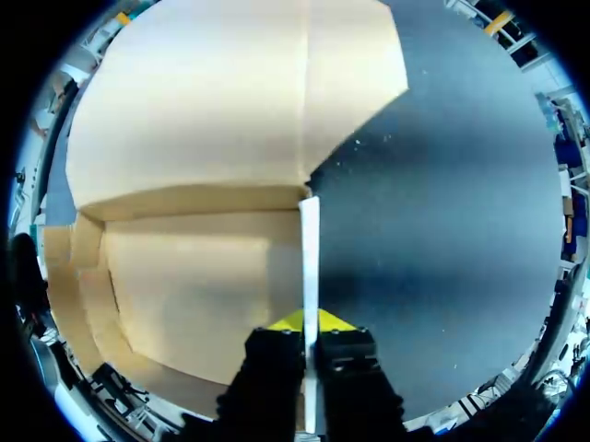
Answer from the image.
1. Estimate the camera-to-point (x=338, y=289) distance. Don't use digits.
One hundred nine millimetres
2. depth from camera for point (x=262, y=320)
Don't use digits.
One hundred eleven millimetres
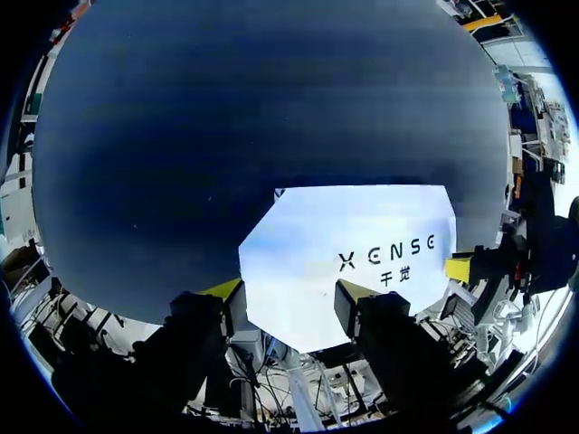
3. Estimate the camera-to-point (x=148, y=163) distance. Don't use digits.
One hundred fifty millimetres
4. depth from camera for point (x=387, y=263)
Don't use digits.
One hundred fifty-seven millimetres
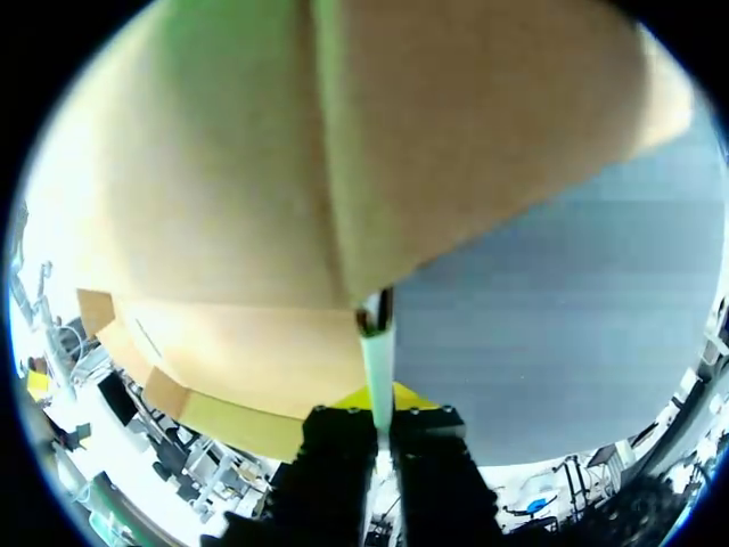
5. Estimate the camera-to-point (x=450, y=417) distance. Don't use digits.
Seventy-three millimetres
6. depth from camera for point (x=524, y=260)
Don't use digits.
One hundred twenty-eight millimetres
